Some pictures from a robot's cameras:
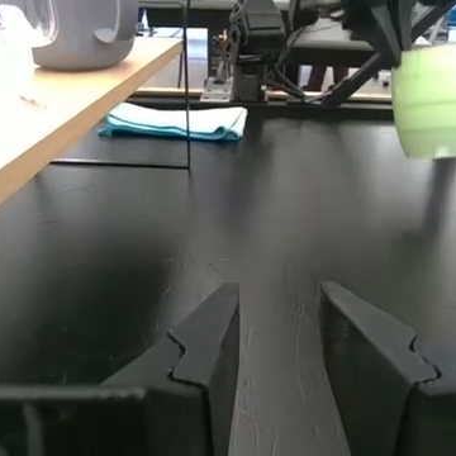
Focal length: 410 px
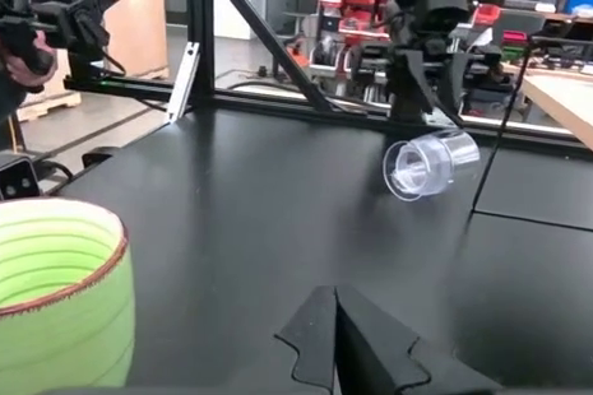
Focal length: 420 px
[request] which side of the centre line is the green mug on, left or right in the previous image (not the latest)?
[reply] right
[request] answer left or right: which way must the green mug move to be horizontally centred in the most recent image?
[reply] right
